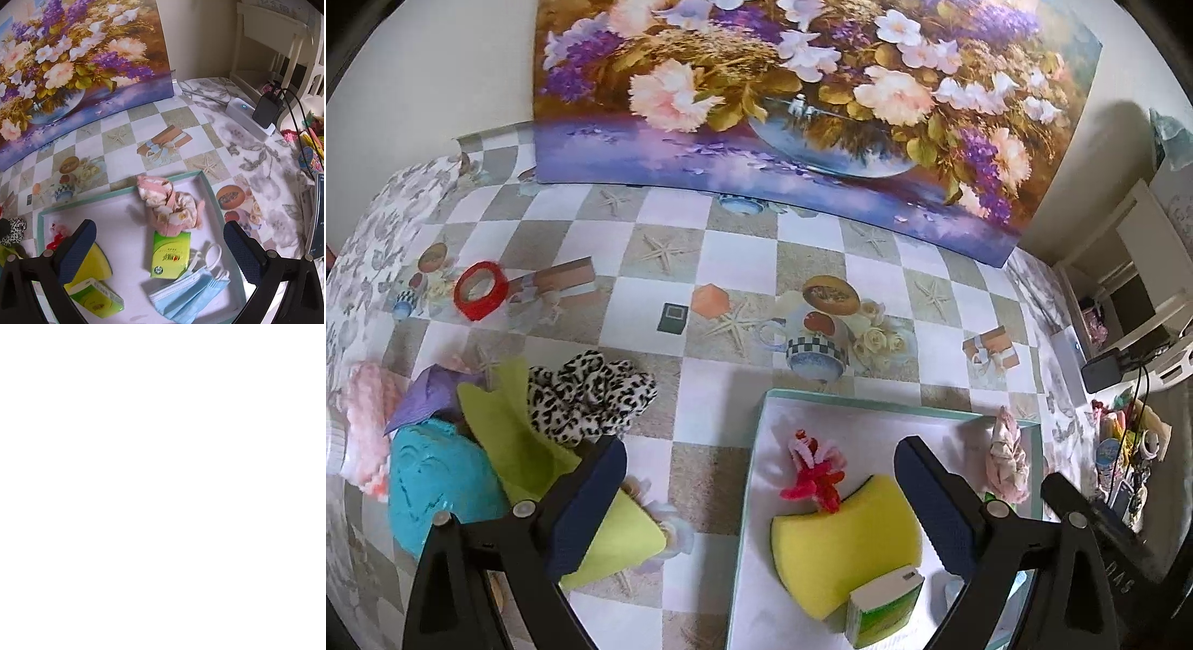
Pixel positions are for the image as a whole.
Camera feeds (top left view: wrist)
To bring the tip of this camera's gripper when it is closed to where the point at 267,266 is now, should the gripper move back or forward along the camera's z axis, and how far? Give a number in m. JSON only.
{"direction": "back", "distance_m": 0.075}

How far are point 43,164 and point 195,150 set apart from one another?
34.3cm

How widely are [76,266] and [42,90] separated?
1.188ft

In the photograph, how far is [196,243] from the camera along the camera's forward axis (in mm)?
189

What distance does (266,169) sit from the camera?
242 millimetres

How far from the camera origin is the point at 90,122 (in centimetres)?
33.5

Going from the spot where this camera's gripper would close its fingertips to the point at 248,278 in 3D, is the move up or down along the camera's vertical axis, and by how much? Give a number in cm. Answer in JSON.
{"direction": "down", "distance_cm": 1.7}

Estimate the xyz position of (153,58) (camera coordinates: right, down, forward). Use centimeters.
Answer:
(-1.8, -23.0, 28.5)

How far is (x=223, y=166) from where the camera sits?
0.251 meters

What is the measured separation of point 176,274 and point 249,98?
0.443 meters

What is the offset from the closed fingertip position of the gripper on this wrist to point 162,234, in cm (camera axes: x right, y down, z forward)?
(0.4, 4.0, 4.6)

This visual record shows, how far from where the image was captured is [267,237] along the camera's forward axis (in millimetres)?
180

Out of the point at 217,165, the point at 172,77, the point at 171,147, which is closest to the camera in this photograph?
the point at 217,165

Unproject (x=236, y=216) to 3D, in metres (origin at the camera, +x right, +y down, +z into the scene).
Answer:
(0.115, 0.081, 0.206)

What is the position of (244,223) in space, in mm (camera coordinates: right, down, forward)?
(127, 91, 198)

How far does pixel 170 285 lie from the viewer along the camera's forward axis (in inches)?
5.58

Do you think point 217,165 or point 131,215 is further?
point 217,165

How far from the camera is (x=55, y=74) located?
0.233 meters

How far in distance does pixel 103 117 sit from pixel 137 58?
16.0cm

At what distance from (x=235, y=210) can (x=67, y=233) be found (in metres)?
0.269

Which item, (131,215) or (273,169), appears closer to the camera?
(131,215)

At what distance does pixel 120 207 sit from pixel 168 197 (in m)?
0.081

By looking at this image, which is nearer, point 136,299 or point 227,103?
point 136,299

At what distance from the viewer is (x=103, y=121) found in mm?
331

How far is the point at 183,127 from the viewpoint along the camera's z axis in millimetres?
299

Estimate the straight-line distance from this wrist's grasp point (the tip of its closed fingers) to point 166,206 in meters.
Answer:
0.063

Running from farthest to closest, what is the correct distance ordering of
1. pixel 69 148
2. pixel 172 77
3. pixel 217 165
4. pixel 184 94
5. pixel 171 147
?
pixel 184 94 > pixel 172 77 > pixel 69 148 > pixel 171 147 > pixel 217 165
